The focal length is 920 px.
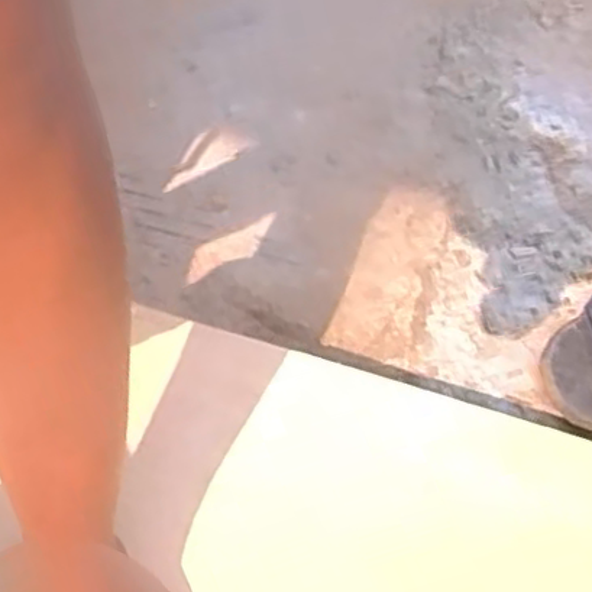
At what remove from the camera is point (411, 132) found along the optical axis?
1.34 metres

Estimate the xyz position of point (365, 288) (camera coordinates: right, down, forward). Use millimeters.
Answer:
(81, -9, 1074)

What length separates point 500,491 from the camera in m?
0.81

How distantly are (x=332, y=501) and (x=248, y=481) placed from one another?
0.239 feet

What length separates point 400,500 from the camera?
0.80 metres

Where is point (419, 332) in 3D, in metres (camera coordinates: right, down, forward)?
(0.134, 0.039, 1.011)

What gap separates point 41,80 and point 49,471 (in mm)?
239

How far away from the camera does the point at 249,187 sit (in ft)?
3.98

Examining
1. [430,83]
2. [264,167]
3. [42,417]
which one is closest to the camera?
[42,417]

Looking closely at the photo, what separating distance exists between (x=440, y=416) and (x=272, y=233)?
0.37m

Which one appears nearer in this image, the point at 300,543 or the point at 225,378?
the point at 300,543

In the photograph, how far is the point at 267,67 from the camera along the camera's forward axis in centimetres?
146.8

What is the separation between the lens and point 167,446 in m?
0.79

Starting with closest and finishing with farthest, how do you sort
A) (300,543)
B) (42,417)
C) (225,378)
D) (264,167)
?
(42,417)
(300,543)
(225,378)
(264,167)

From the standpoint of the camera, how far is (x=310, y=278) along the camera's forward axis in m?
1.09

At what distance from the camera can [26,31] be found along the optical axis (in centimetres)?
36.3

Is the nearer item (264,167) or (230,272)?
(230,272)

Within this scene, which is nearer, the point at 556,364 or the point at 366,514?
the point at 366,514

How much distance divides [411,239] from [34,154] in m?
0.77

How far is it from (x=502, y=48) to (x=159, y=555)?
1.13 m

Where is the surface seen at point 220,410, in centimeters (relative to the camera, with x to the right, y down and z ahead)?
(-6.8, 10.2, 83.2)

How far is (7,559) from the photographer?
690 millimetres

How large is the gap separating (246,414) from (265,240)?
1.141 feet
